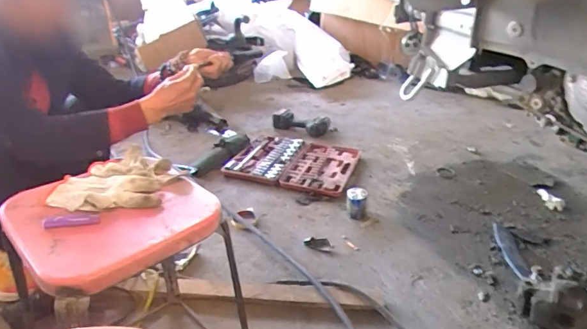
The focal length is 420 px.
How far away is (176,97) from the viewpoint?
966 millimetres

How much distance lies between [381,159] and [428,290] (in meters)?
0.735

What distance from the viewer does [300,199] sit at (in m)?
1.464

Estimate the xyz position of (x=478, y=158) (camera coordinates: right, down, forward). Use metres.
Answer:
(0.753, -0.024, 1.714)

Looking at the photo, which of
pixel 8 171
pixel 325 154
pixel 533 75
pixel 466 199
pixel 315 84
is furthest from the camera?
pixel 315 84

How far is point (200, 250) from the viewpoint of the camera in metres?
1.230

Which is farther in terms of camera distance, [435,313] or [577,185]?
[577,185]

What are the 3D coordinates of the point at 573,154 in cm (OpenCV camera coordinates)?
(115.9, -4.0, 174.8)

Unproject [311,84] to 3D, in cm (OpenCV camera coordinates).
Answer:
(10.1, -45.6, 241.1)

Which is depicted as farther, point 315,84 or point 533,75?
point 315,84

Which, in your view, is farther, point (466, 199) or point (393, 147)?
point (393, 147)

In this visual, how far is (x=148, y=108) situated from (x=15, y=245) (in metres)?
0.438

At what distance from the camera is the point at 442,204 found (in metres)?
1.451

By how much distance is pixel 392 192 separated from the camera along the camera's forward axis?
1.510 m

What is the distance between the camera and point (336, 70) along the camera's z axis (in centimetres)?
233.8

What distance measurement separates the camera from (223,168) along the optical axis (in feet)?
5.209

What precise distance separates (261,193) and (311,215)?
21.5cm

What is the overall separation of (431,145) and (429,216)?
53.3 centimetres

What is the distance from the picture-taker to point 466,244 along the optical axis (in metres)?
1.279

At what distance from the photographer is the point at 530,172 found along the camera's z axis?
1636mm

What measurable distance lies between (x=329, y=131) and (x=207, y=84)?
0.876m

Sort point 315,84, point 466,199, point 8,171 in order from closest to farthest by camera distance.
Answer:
point 8,171 → point 466,199 → point 315,84

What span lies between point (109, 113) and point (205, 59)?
0.911ft
